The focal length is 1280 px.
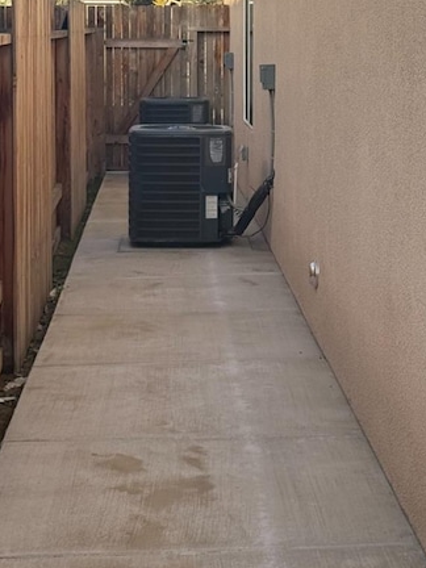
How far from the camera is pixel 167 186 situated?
1119cm

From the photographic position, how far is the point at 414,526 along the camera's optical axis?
15.9ft

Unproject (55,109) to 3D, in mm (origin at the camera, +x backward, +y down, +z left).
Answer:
(-11987, -1636, 1476)

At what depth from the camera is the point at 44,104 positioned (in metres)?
8.85

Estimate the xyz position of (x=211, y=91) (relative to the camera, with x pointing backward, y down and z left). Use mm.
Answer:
(-17453, -2644, 29)

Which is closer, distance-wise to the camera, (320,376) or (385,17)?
(385,17)

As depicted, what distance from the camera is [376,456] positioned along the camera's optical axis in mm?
5668

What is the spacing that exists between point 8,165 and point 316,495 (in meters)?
2.86

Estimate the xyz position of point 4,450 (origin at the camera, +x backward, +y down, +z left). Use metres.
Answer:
(-5.74, 0.73, 0.92)

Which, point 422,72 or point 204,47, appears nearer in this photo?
point 422,72

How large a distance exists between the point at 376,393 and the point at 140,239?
19.0 feet

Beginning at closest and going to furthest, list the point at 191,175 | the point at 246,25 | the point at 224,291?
the point at 224,291
the point at 191,175
the point at 246,25

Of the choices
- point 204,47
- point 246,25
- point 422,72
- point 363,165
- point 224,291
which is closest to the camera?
point 422,72

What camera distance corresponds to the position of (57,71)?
38.6ft

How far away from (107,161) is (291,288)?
862 cm

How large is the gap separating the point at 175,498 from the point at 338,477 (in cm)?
73

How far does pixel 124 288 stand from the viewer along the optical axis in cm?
938

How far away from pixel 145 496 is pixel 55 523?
43cm

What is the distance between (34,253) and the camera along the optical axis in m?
8.38

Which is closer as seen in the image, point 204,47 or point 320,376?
point 320,376

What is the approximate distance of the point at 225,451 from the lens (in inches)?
226

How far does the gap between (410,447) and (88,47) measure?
41.5 ft

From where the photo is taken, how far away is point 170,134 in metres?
11.1
